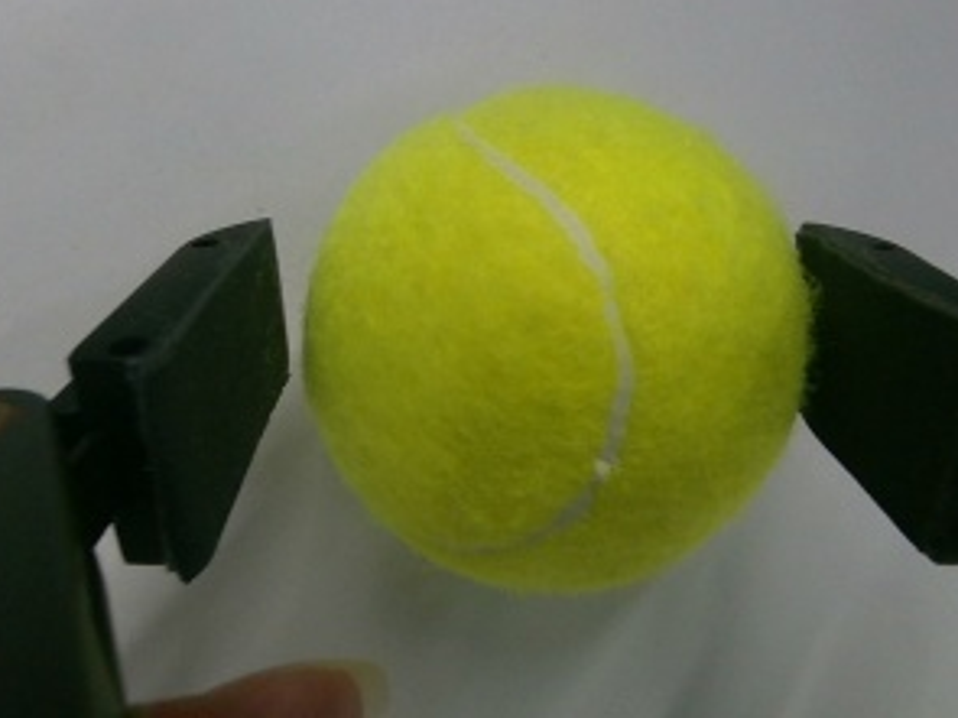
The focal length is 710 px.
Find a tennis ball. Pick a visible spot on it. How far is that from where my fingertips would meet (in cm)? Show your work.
Where the fingertips would meet: at (517, 297), depth ≈ 10.8 cm
Tennis ball: at (556, 307), depth ≈ 6.7 cm
Forward = object depth - fingertip depth = 6.7 - 10.8 = -4.1 cm
Right of the fingertips ≈ 0.2 cm
Down from the fingertips ≈ 0.3 cm
Total distance = √(forward² + right² + down²) = √((-4.1)² + 0.2² + 0.3²) = 4.1 cm
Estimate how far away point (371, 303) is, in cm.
7.0
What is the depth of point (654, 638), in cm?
11.9
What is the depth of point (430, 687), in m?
0.109
